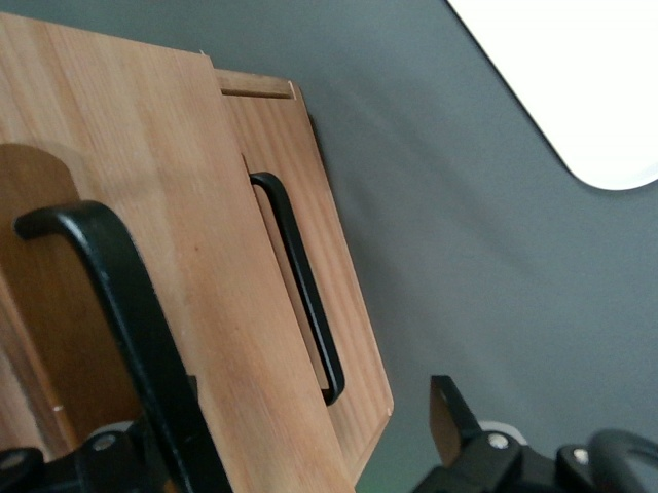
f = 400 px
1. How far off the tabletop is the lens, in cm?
33.8 centimetres
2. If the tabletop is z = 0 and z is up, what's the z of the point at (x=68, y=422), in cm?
28.9 centimetres
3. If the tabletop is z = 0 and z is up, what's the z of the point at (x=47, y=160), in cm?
26.3 centimetres
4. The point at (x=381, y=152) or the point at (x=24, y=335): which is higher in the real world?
The point at (x=24, y=335)
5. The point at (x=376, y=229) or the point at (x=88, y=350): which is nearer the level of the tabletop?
The point at (x=376, y=229)
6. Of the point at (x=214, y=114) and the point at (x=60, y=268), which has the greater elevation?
The point at (x=60, y=268)
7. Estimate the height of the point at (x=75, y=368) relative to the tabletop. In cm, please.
28.1 centimetres
